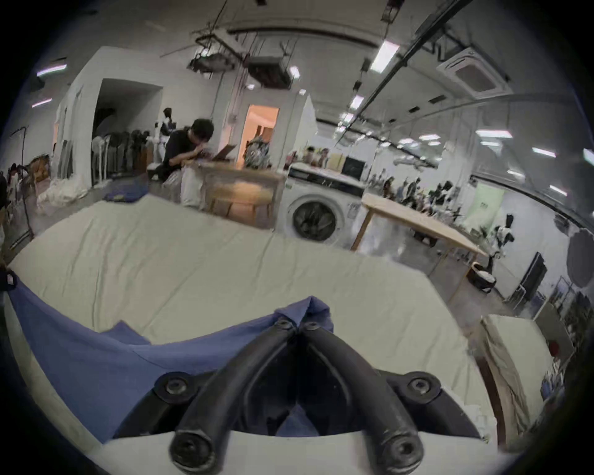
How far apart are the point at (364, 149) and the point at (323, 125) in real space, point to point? 2.18 metres
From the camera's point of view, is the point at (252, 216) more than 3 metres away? no
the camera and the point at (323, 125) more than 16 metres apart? no
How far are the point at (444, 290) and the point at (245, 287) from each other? 2.71 metres
